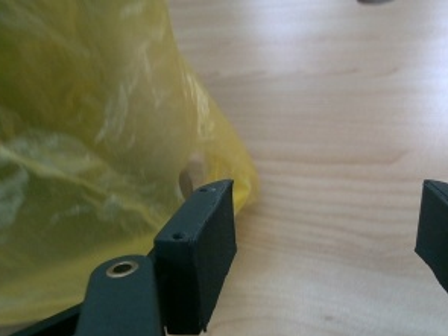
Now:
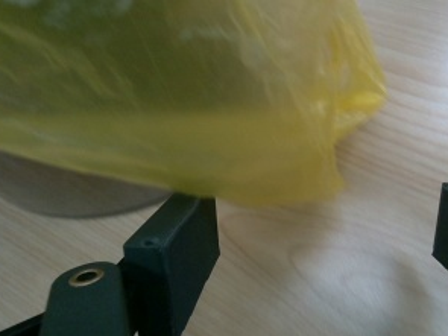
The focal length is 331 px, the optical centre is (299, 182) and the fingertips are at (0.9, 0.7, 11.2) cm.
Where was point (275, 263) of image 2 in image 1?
out of view
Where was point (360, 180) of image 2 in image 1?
[262, 258]
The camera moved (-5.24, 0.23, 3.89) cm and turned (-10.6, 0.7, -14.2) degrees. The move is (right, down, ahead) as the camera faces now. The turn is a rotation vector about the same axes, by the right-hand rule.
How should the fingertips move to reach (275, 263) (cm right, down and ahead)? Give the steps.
Same point in image 1: out of view, so can't triangulate
Depth ~ 12.1 cm
Right of the camera = (x - centre x) * depth / focal length = (275 - 299) * 12.1 / 331 = -0.9 cm
Down from the camera = (y - centre y) * depth / focal length = (263 - 182) * 12.1 / 331 = 3.0 cm
Offset = (right, down, depth) - fingertips = (-0.9, 3.0, 12.1) - (0.9, 0.7, 11.2) = (-1.8, 2.3, 0.9) cm
Between the fingers? no
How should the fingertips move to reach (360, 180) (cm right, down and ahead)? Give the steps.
Same point in image 1: (262, 258)
Lens distortion: small
Without the rotation = (262, 258) rotated by (10.6, -0.7, 14.2) degrees = (249, 185)
Shift in x = 249 - 360 = -111 px
Pixels from centre = 249 - 299 = -50 px
Depth = (focal length * move right - pixels from centre * move ahead) / shift = (331 * (-5.24) - (-50) * 3.89) / (-111) = (-1734.44 - (-194.5)) / (-111) = -1539.94 / (-111) = 13.9 cm
Right of the camera = (x - centre x) * depth / focal length = (360 - 299) * 13.9 / 331 = 2.6 cm
Down from the camera = (y - centre y) * depth / focal length = (180 - 182) * 13.9 / 331 = -0.1 cm
Offset = (right, down, depth) - fingertips = (2.6, -0.1, 13.9) - (0.9, 0.7, 11.2) = (1.7, -0.8, 2.7) cm
Between the fingers? no
